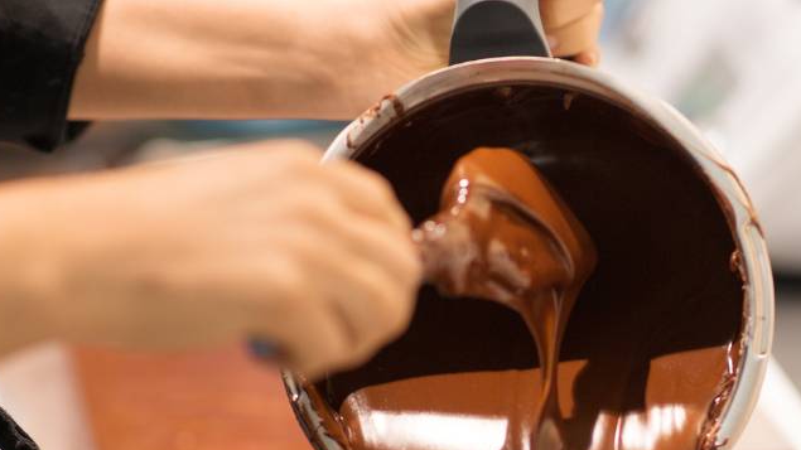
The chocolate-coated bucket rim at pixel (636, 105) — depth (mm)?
The depth is 1056 millimetres.
